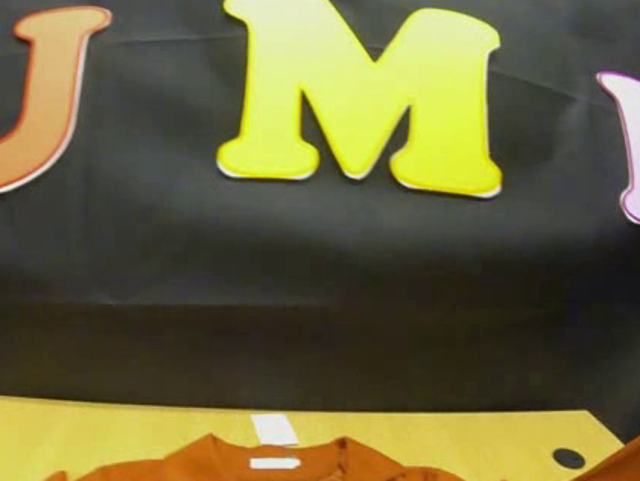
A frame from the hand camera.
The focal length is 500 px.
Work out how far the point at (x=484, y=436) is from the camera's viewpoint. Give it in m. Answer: 0.61 m
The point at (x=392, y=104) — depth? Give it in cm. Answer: 57 cm
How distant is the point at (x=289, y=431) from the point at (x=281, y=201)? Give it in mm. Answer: 327 mm
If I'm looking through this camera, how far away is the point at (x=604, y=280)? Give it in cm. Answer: 63 cm
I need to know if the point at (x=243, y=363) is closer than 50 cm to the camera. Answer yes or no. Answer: No
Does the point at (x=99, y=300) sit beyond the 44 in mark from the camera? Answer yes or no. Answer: No
